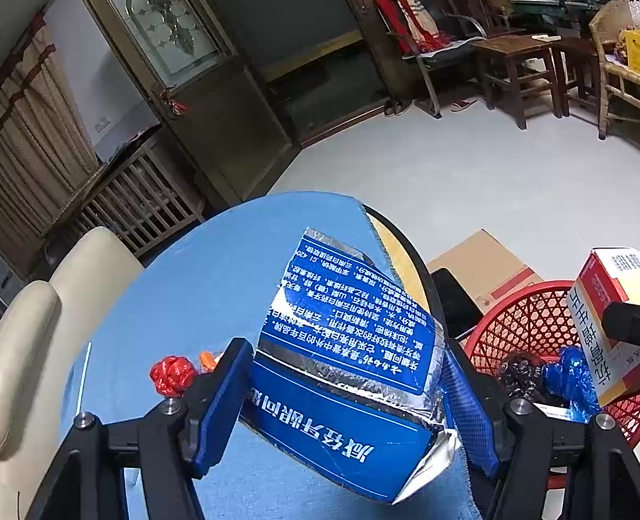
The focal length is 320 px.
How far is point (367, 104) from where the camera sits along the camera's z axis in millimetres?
2670

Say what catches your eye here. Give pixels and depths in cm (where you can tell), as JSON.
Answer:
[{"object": "cream chair", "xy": [21, 361]}, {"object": "blue tablecloth", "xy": [186, 288], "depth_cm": 62.9}, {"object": "basket", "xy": [522, 320], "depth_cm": 34.7}]

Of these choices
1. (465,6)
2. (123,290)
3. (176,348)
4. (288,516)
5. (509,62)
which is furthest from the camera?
(465,6)

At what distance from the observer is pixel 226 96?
200.1cm

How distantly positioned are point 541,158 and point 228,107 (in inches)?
79.33

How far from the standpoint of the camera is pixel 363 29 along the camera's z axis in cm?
203.6

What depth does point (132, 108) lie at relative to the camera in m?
2.213

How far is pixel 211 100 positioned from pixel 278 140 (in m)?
0.738

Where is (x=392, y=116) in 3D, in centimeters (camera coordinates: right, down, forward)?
(57.4, -116.7, 235.2)

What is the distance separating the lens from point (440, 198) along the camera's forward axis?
141.8 centimetres

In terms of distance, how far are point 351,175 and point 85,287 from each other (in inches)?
63.47

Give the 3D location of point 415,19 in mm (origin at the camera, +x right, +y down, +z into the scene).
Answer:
(679, -1818, 1809)

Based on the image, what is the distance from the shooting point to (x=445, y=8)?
1799 millimetres

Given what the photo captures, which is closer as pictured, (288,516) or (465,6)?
(288,516)

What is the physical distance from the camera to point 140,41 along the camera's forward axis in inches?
54.75

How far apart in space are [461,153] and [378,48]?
4.211 feet

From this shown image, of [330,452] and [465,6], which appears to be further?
[465,6]

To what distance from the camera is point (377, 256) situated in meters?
0.422
